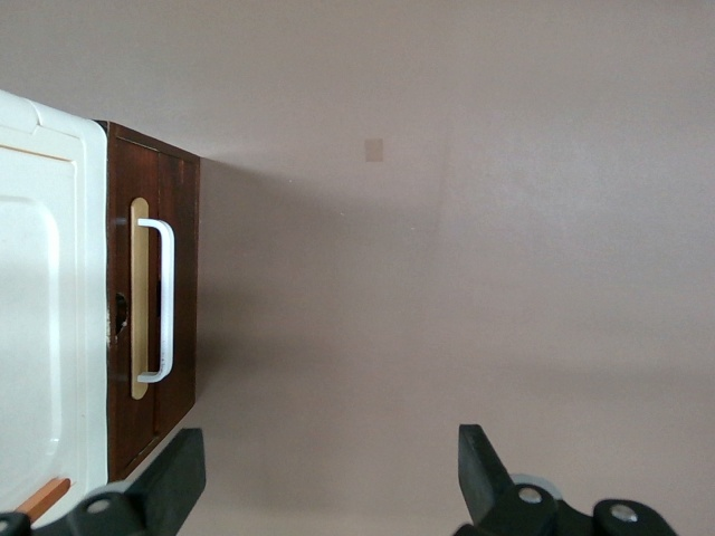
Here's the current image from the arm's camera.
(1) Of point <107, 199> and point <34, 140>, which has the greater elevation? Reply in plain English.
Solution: Of point <107, 199> and point <34, 140>, point <34, 140> is higher.
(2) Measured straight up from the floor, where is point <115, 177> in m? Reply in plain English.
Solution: Measured up from the floor, point <115, 177> is at 0.189 metres.
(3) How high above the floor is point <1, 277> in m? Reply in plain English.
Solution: Relative to the floor, the height of point <1, 277> is 0.313 metres.
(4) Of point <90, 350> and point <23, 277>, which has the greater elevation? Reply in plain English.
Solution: Of point <90, 350> and point <23, 277>, point <23, 277> is higher.
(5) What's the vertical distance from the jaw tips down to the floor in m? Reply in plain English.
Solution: To bring its tips level with the floor, the hand must descend 0.430 metres.
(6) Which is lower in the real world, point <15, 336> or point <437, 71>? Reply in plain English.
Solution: The one that's lower is point <437, 71>.
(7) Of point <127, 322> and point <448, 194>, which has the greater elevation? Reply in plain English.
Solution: The one that's higher is point <127, 322>.
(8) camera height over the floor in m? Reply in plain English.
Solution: The lens's height over the floor is 0.585 metres.
